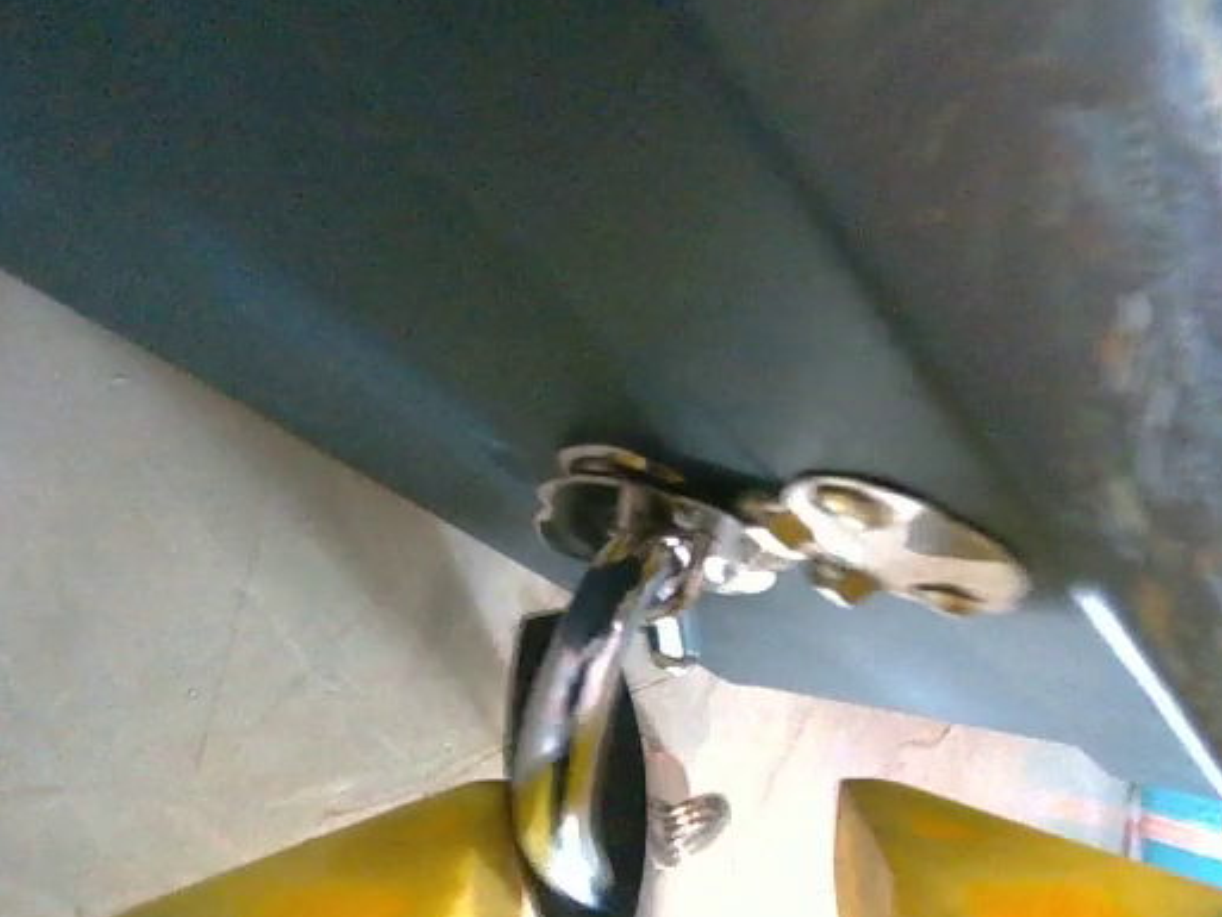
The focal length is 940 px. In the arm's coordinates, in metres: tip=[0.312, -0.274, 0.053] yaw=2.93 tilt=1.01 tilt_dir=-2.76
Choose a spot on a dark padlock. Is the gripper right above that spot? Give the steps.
Dark padlock: pixel (577, 744)
Spot straight below the gripper: (456, 777)
Gap right in the image ≈ -0.019 m, ignoring height (the point only appears right of the landing spot because of the viewpoint)
Gap up in the image ≈ 0.013 m
Image right, in the arm's axes = (cos(yaw), sin(yaw)) = (cos(2.93), sin(2.93)) = (-0.978, 0.210)
Image up, in the arm's axes = (-sin(yaw), cos(yaw)) = (-0.210, -0.978)
Move = gap right * image right + gap up * image up = -0.019 * (-0.978, 0.210) + 0.013 * (-0.210, -0.978) = (0.016, -0.017) m
Target = tip + move = (0.312, -0.274) + (0.016, -0.017) = (0.328, -0.291) m
Length of the move = sqrt(0.016^2 + (-0.017)^2) = 0.023 m
Lined up (within 0.02 m)? 0.023 >= 0.02, so no
